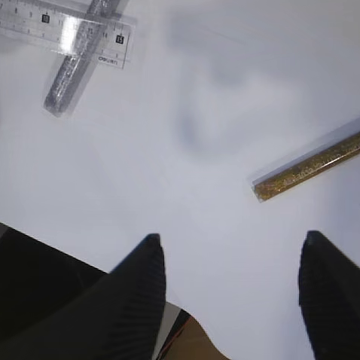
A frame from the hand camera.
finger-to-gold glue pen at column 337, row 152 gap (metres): 0.17
